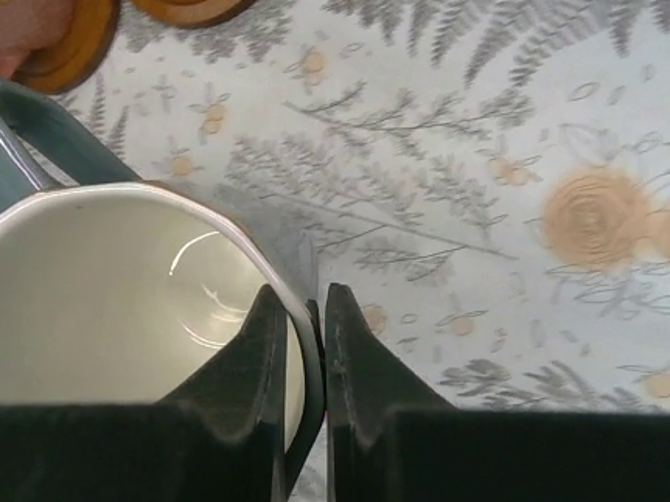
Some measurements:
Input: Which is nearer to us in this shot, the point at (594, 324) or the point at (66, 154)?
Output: the point at (66, 154)
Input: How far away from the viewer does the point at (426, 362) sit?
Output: around 0.306 metres
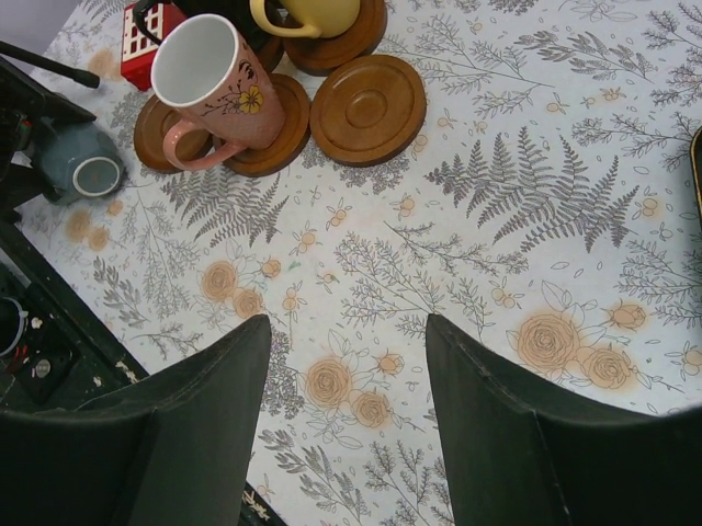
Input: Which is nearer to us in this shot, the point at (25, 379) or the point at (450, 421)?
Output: the point at (450, 421)
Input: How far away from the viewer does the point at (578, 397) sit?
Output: around 0.078 metres
